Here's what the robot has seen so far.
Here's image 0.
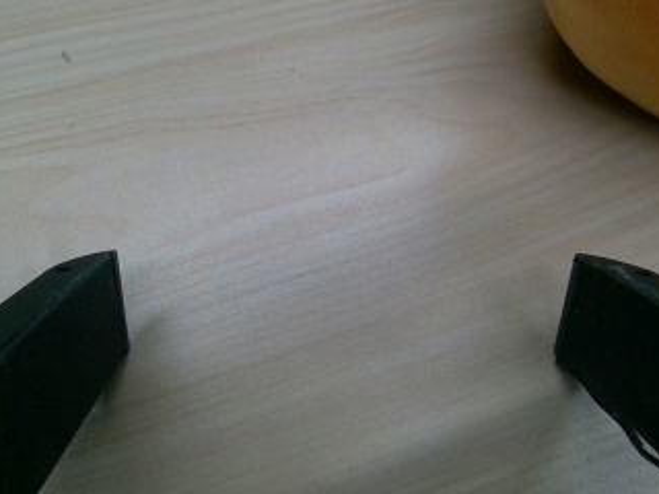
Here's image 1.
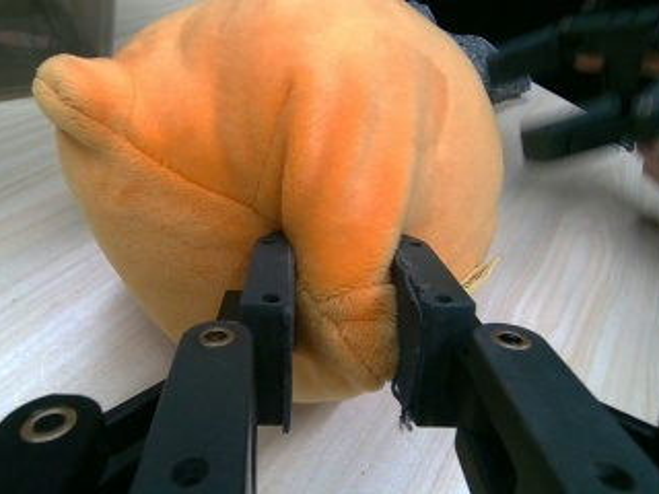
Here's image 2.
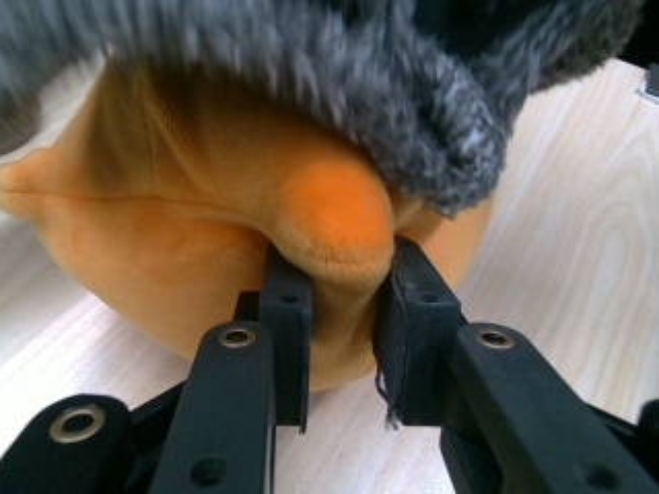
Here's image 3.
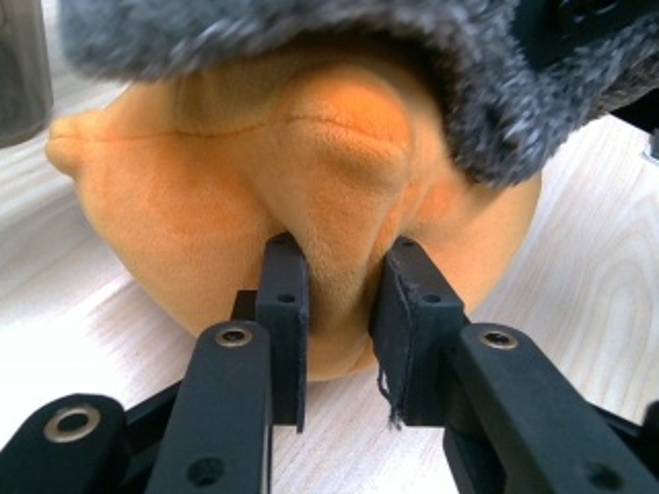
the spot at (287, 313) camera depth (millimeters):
74
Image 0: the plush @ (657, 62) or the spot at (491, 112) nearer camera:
plush @ (657, 62)
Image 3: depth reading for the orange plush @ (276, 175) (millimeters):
85
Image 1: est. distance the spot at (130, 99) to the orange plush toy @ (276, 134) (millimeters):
34
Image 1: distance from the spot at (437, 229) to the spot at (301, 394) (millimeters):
51
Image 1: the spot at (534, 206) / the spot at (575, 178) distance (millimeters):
68
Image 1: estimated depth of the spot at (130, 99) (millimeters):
95
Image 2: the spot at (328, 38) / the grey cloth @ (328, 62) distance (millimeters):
3
